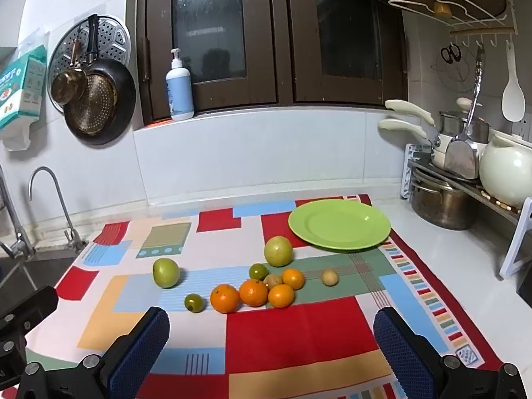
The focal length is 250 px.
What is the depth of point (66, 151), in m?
0.491
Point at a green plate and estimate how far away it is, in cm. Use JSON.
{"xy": [329, 223], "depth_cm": 54.1}
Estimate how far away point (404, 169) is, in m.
0.603
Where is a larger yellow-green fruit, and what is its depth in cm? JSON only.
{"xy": [278, 250], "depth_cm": 40.5}
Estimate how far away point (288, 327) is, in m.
0.309
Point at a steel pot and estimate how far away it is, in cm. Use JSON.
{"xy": [444, 205], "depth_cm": 47.8}
